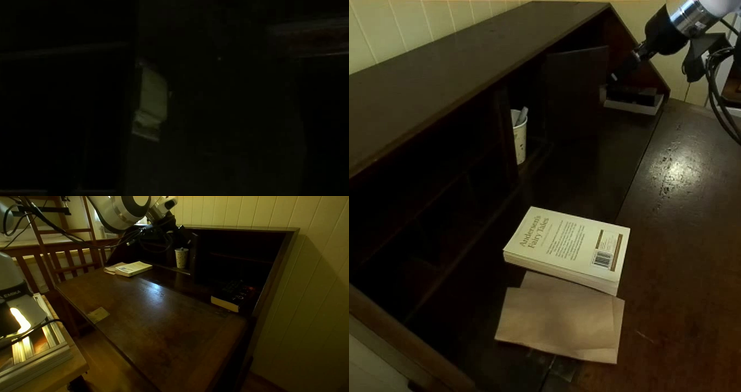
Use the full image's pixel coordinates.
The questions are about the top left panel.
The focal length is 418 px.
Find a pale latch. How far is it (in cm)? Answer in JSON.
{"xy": [152, 100], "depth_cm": 22.8}
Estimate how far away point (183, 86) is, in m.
0.255
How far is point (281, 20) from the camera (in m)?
0.342
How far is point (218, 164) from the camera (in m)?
0.245
